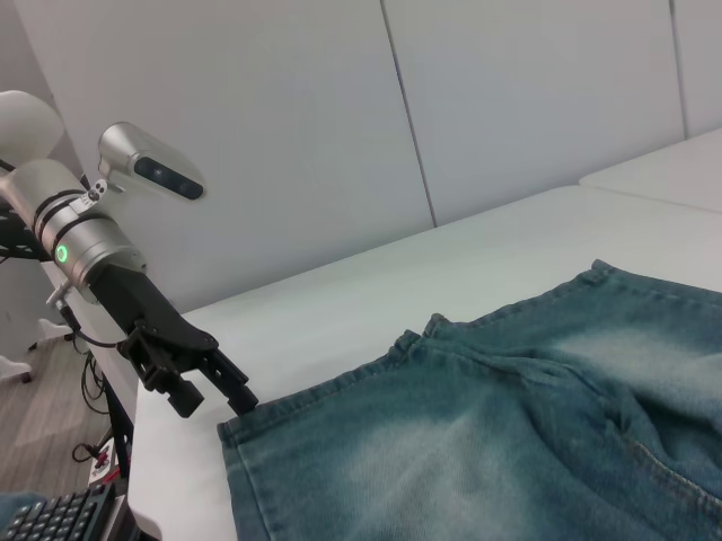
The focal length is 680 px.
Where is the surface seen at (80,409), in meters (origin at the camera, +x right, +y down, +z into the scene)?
(-1.044, 0.498, 2.508)

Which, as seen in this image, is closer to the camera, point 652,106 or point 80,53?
point 80,53

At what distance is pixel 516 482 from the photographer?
1.188 feet

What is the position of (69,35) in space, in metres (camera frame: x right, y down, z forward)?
(-0.322, -0.257, 0.746)

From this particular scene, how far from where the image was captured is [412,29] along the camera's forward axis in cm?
83.8

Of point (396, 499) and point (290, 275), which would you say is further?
point (290, 275)

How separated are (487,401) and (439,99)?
1.745 feet

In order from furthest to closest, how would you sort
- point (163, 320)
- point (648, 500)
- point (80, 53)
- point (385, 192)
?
1. point (385, 192)
2. point (80, 53)
3. point (163, 320)
4. point (648, 500)

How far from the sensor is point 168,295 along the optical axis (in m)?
0.875

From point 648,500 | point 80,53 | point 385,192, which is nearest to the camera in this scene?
point 648,500

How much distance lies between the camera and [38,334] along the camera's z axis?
10.289ft

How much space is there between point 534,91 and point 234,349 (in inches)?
20.44

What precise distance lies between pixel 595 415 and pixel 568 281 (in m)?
0.274

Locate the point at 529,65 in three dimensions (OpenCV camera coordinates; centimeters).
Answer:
(21.0, -26.9, 89.3)

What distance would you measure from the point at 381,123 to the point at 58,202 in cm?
42.8

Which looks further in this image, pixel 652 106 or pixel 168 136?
pixel 652 106

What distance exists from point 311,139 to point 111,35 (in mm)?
250

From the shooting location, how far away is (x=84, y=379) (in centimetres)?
271.2

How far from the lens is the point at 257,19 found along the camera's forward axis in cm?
78.8

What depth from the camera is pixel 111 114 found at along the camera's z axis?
0.783 metres

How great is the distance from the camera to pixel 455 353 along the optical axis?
1.735 feet

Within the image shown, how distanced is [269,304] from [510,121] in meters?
0.402

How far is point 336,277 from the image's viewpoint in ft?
2.784
